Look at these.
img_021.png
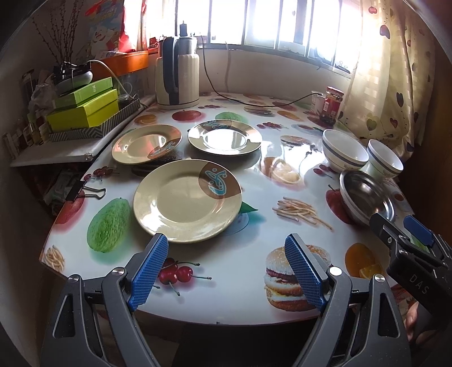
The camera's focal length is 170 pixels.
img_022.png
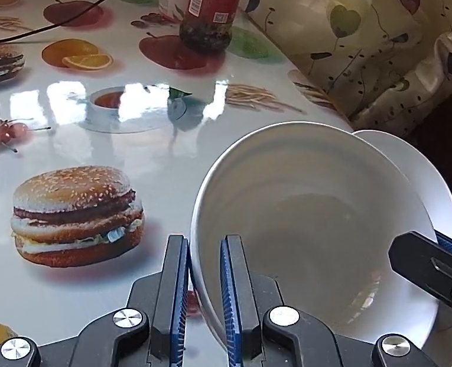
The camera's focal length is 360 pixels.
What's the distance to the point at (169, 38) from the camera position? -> I'd estimate 428 mm.
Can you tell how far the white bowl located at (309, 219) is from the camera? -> I'd estimate 165 mm.
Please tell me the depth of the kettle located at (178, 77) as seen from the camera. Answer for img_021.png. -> About 423 mm from the camera.
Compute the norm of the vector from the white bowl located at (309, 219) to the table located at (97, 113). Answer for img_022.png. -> Estimated: 225 mm.
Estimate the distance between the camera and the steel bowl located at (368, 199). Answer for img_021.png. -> Estimated at 245 mm.
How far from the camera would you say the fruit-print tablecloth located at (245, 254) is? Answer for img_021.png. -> The camera is 187 mm from the fruit-print tablecloth located at (245, 254).
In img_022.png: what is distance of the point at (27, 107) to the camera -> About 288 mm from the camera.
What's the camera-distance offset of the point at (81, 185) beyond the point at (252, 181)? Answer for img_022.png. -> 105 mm, approximately.
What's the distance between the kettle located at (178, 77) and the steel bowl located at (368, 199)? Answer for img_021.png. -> Straight line: 563 mm.
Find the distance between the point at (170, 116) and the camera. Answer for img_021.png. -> 449 mm or so.
